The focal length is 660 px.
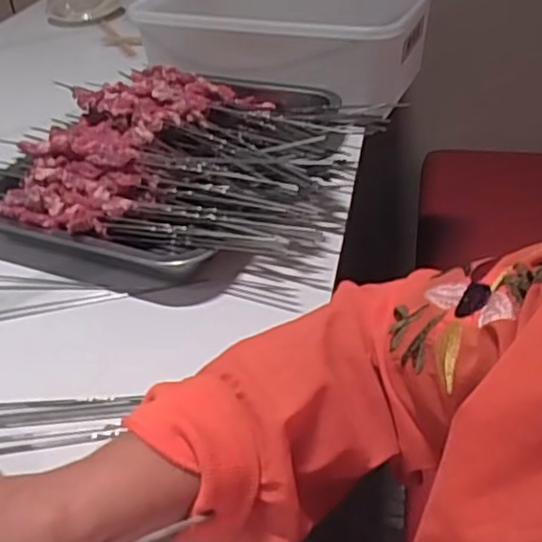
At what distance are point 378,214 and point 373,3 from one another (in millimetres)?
667

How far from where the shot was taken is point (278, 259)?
1.837ft

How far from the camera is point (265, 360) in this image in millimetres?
360

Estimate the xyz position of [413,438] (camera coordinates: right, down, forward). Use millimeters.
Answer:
(77, 90, 362)

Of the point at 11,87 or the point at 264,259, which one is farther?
the point at 11,87

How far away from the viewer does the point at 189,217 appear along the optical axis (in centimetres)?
54.3

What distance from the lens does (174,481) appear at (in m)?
0.31

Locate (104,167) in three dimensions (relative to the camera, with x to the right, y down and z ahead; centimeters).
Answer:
(-14.7, -9.2, 58.1)

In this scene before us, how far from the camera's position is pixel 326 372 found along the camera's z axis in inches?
13.78

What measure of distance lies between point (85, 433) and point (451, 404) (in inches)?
9.27

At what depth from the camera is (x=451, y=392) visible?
31.5 cm

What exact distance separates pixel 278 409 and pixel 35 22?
1.18 m

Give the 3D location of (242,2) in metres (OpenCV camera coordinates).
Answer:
(-0.047, -0.444, 1.077)

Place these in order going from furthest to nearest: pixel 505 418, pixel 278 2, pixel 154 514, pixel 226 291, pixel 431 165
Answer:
pixel 431 165, pixel 278 2, pixel 226 291, pixel 154 514, pixel 505 418

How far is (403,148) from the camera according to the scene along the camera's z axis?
143.5cm

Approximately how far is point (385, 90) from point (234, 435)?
0.61 metres

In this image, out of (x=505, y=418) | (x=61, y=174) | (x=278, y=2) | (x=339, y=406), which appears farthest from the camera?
(x=278, y=2)

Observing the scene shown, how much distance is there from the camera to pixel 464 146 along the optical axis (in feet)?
4.67

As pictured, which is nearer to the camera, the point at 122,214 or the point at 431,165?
the point at 122,214

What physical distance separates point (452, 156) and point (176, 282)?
1097mm

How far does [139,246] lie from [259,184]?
0.11 metres

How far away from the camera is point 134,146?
0.61 metres

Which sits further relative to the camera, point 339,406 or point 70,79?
point 70,79
